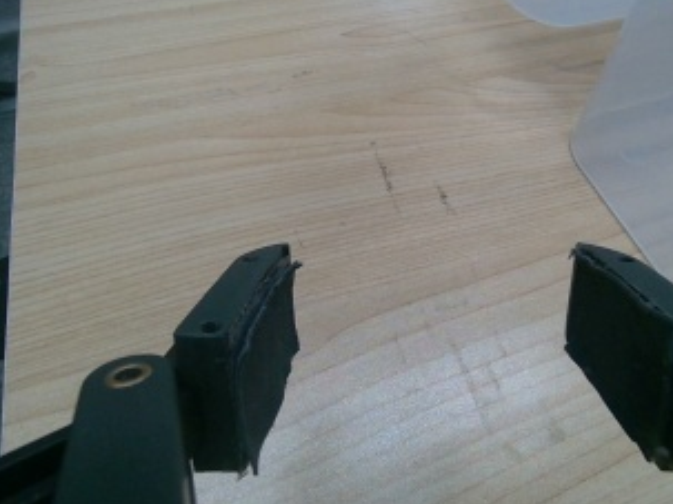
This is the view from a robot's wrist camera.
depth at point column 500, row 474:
6 in
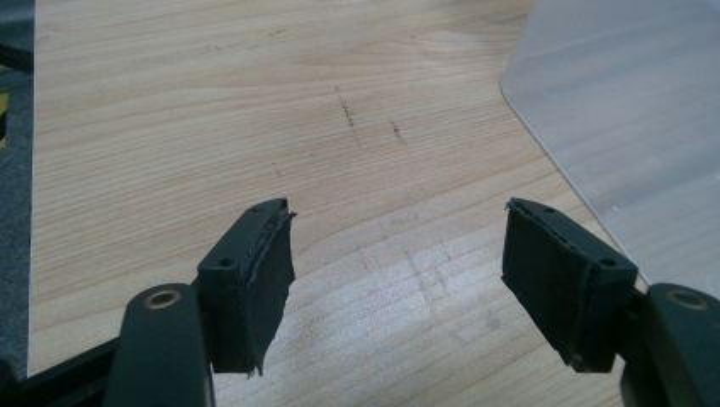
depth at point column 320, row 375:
5 in
